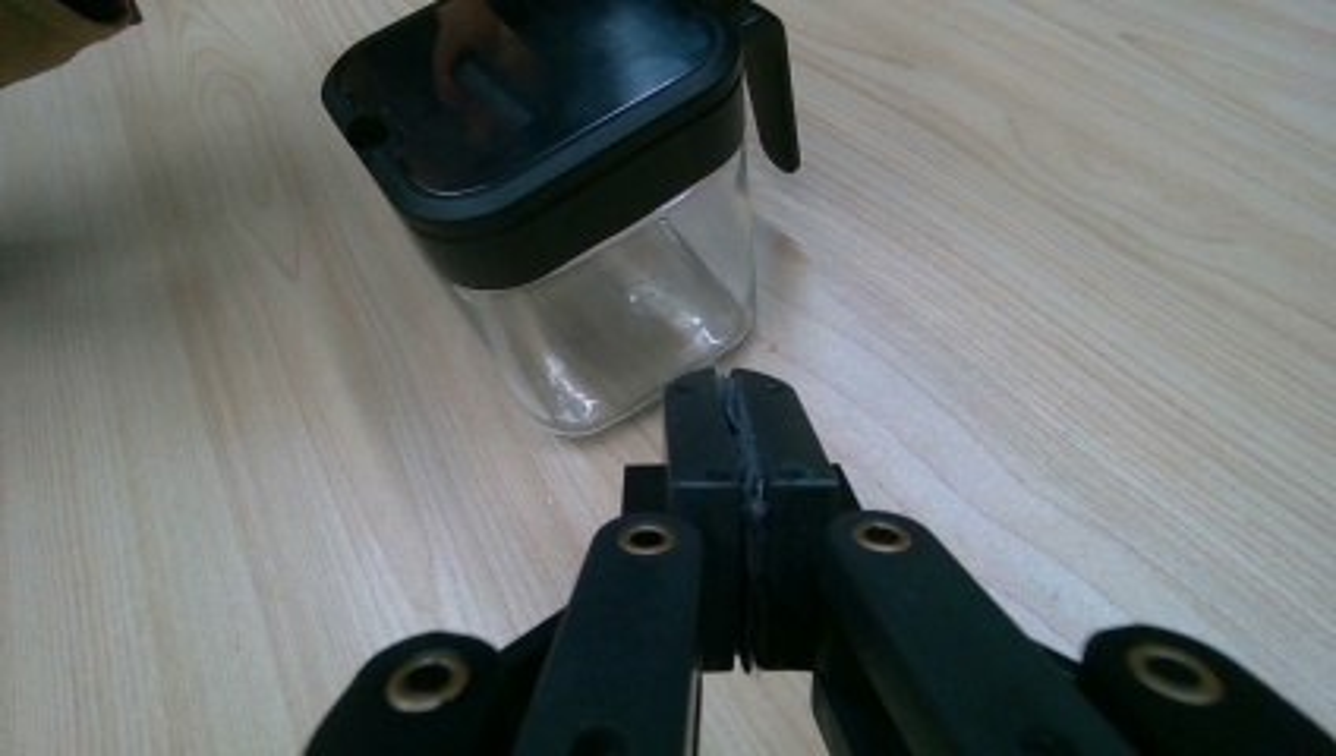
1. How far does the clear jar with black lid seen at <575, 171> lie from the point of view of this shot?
It's roughly 117 millimeters from the lens.
